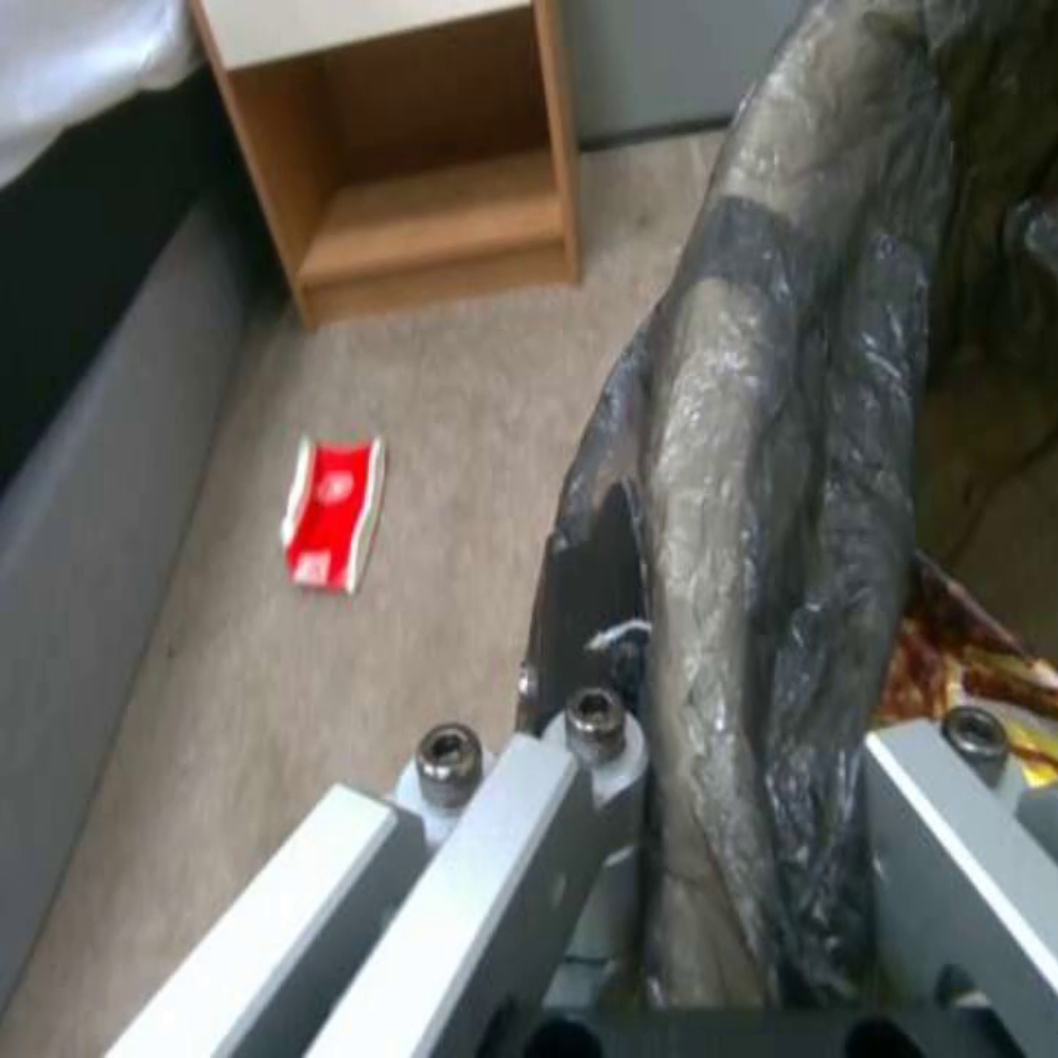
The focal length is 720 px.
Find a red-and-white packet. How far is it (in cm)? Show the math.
Position in the image: (329, 519)
Opposite edges: (316, 589), (342, 449)
Apparent size = sqrt((342 - 316)^2 + (589 - 449)^2) = 142 px
Actual size ≈ 14.8 cm
Depth = focal length * actual size / apparent size = 720 * 14.8 / 142 = 75.0 cm
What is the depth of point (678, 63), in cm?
110.1
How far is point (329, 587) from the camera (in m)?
0.731
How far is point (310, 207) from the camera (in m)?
1.016
